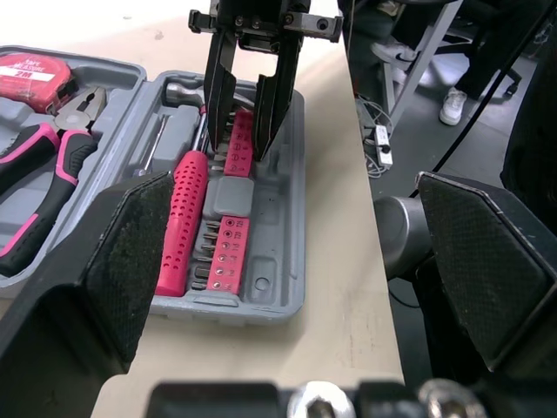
How much depth separates the spot at (473,268) from the spot at (77,124) (cm)? A rough figure will do. -> 15 cm
Is it the spot at (63,180) or the spot at (451,181) that's closer to the camera? -> The spot at (451,181)
please estimate depth for the spot at (104,213)
In cm, please. A rough figure will do. -> 7 cm
In this picture, how far from the camera is the spot at (388,230) (cm)? A rough figure will do. -> 37 cm
Report the point-to-point distance between the spot at (258,218) and the spot at (77,124). In cm, please. A rough figure will do. -> 14 cm
Let me know the depth of the spot at (258,218). In cm, please. A rough figure will do. -> 20 cm
